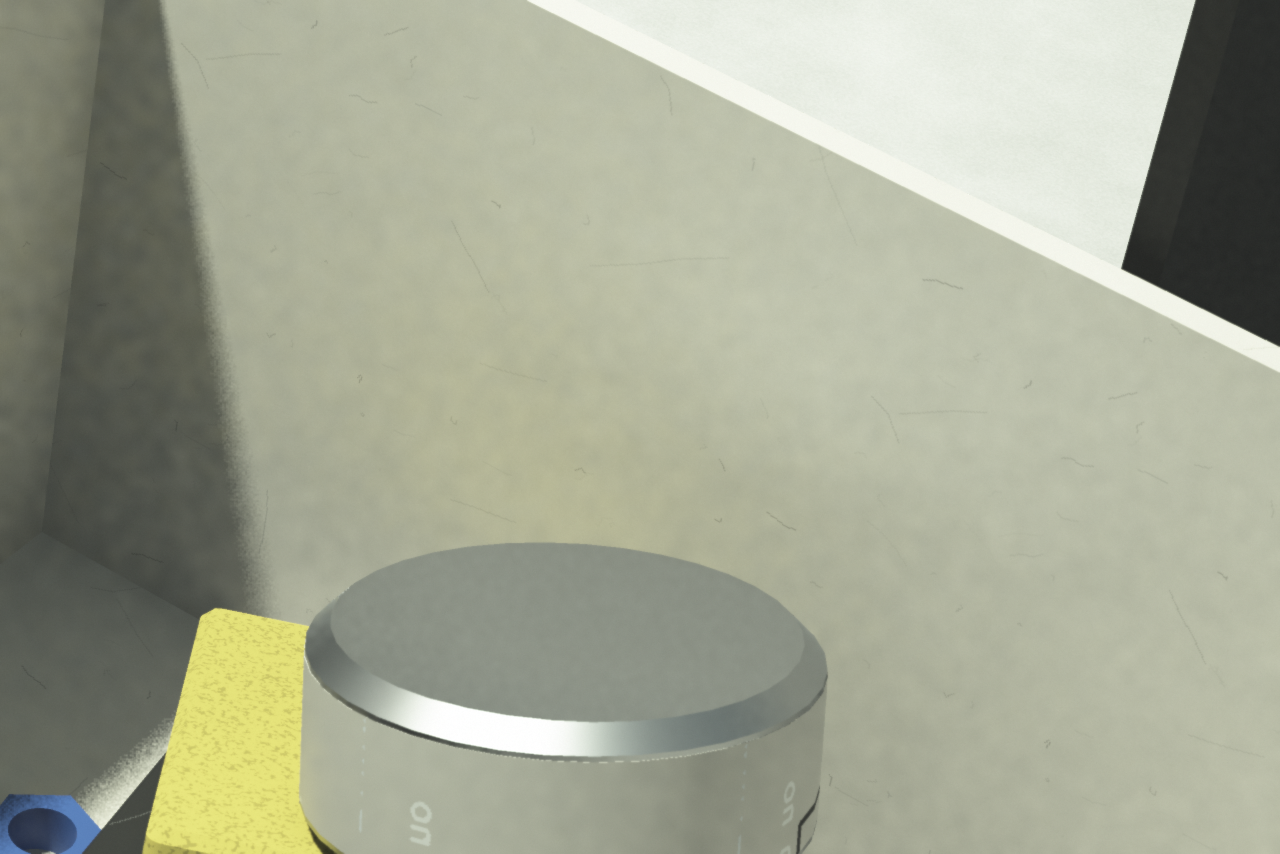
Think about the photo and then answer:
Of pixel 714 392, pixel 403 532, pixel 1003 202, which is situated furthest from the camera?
pixel 1003 202

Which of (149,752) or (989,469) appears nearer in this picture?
(989,469)

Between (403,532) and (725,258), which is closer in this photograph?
(725,258)

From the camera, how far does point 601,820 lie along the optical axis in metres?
0.797

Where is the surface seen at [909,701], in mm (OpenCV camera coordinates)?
(47, 48, 896)

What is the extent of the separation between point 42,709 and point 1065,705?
0.201m

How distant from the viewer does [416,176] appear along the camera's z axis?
900 millimetres

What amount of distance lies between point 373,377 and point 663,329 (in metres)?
0.068

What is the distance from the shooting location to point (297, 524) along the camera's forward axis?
0.958m

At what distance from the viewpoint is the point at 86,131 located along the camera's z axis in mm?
937

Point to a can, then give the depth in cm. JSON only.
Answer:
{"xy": [560, 708], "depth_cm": 80.0}

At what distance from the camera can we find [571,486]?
0.915 metres

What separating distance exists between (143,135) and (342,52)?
54mm

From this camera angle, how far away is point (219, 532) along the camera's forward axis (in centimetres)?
97.0

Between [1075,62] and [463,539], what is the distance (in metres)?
0.308

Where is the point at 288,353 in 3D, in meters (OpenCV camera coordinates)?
(-0.064, -0.013, 0.938)

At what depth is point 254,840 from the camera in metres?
0.827

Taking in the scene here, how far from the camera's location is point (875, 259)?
0.853 m
